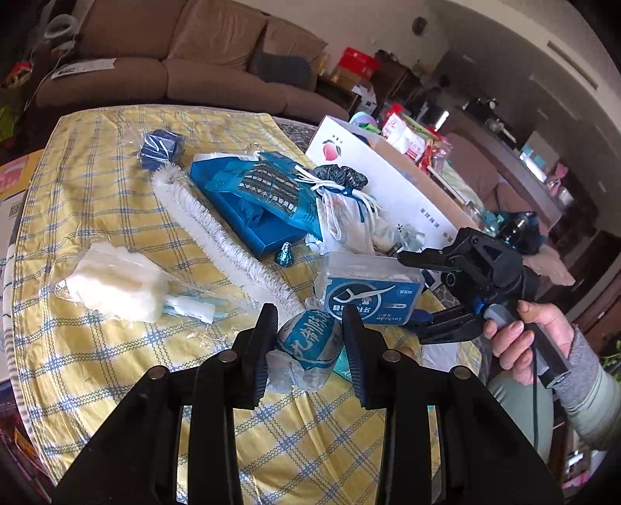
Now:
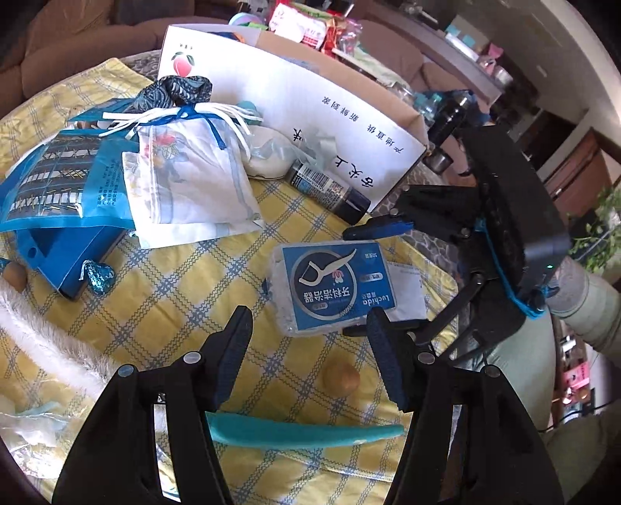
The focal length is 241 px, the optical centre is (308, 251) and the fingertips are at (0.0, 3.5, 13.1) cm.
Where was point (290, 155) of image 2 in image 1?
[396, 239]
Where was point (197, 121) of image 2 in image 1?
[351, 199]
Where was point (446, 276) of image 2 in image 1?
[474, 348]
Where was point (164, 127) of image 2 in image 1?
[336, 195]
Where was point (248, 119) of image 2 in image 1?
[379, 210]
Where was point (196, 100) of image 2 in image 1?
[355, 187]
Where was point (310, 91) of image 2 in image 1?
[410, 198]
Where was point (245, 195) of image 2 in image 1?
[370, 252]
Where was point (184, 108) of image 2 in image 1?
[346, 188]
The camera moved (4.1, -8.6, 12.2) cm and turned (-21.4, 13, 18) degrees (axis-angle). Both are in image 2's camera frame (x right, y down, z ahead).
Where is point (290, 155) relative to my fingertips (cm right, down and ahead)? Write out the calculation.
In image 1: (396, 239)
Lens distortion: too large to triangulate
Depth ≈ 21.9 cm
Right of the camera ≈ -1.7 cm
Down from the camera ≈ -9.2 cm
From the fingertips = (right, down, depth) - fingertips = (-1.7, -9.2, 21.9) - (0.0, 3.5, 13.1) = (-1.7, -12.7, 8.8) cm
Would the fingertips close on that exact spot? no
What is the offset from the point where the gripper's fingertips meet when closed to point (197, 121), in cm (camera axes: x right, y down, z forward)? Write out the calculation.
In image 1: (351, 199)
Lens distortion: too large to triangulate
Depth ≈ 16.5 cm
Right of the camera ≈ -9.3 cm
Down from the camera ≈ -11.0 cm
From the fingertips = (right, down, depth) - fingertips = (-9.3, -11.0, 16.5) - (0.0, 3.5, 13.1) = (-9.3, -14.5, 3.4) cm
Would the fingertips close on that exact spot? no
